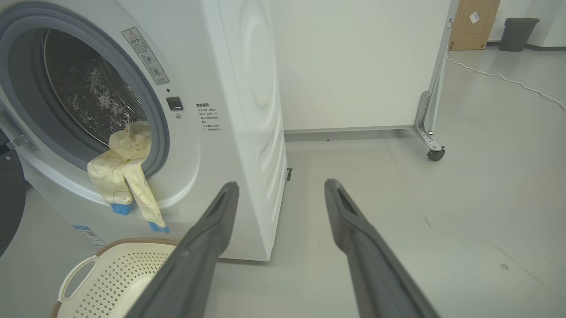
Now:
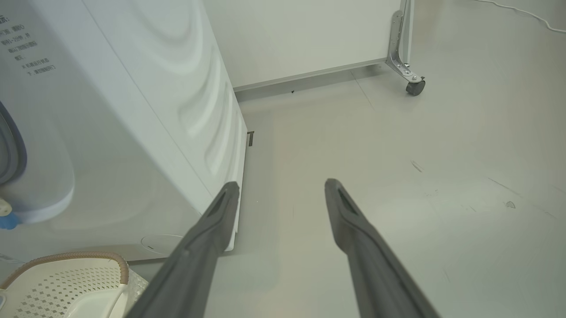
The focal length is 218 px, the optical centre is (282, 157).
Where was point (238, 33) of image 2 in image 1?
[294, 91]
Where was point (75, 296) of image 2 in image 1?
[137, 275]
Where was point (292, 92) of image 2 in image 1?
[327, 140]
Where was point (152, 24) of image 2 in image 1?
[257, 99]
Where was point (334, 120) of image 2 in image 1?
[361, 171]
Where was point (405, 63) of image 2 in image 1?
[429, 131]
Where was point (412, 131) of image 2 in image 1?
[428, 192]
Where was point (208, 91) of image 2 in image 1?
[273, 138]
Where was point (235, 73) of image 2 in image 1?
[285, 119]
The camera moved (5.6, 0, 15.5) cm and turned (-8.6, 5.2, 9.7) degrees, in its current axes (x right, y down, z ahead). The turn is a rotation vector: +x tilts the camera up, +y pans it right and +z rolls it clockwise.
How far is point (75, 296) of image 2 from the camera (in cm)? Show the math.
Same point in image 1: (137, 275)
Lens distortion: too large to triangulate
Estimated depth ≈ 45.4 cm
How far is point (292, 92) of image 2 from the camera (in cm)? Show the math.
Same point in image 1: (327, 140)
Lens distortion: small
With the camera's turn undone = (327, 140) rotated by (8.6, -5.2, -9.7) degrees = (301, 101)
Shift in x = 301 - 292 = 9 px, too small to triangulate
Estimated depth ≈ 94.7 cm
